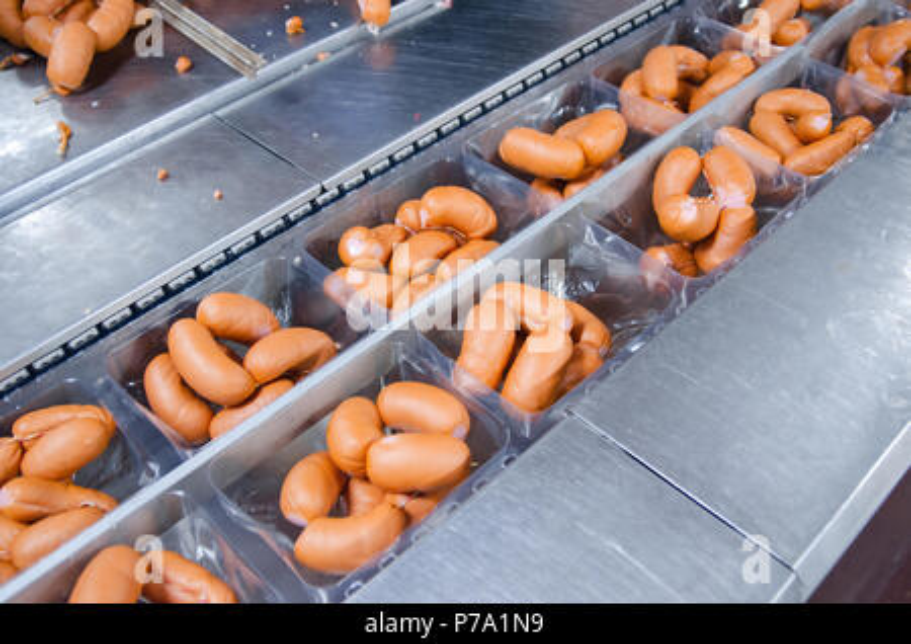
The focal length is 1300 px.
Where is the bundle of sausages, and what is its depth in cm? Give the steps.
Position in the image: (223, 371)
Edge pixels: (148, 404), (320, 331)
Apparent size = √((320 − 148)² + (404 − 331)²) = 187 px
Physical size ≈ 15.4 cm
Distance = focal length × physical size / apparent size = 1300 × 15.4 / 187 = 107.1 cm
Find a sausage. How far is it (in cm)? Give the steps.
Position in the image: (349, 539)
Edge pixels: (296, 557), (405, 519)
Apparent size = √((405 − 296)² + (557 − 519)²) = 115 px
Physical size ≈ 8.4 cm
Distance = focal length × physical size / apparent size = 1300 × 8.4 / 115 = 95.0 cm
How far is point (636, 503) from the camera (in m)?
0.961
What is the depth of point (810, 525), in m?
0.947
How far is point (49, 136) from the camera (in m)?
1.370
